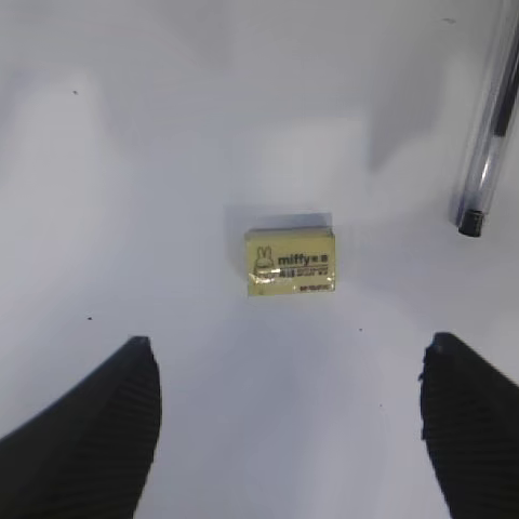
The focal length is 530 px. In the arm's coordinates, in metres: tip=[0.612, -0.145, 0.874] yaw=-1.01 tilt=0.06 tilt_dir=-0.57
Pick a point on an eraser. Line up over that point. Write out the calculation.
Eraser: at (288, 260)
Spot straight below the gripper: (275, 239)
Gap right in the picture ~ 0.005 m
Gap up in the picture ~ -0.008 m
Picture right, in the arm's axes = (cos(yaw), sin(yaw)) = (cos(-1.01), sin(-1.01)) = (0.532, -0.847)
Picture up, in the arm's axes = (-sin(yaw), cos(yaw)) = (0.847, 0.532)
Move = gap right * picture right + gap up * picture up = 0.005 * (0.532, -0.847) + (-0.008) * (0.847, 0.532) = (-0.004, -0.008) m
Goal = tip + move = (0.612, -0.145) + (-0.004, -0.008) = (0.608, -0.153) m
Distance to move = sqrt((-0.004)**2 + (-0.008)**2) = 0.009 m
Lined up before moving (within 0.02 m)? 0.009 < 0.02, so yes
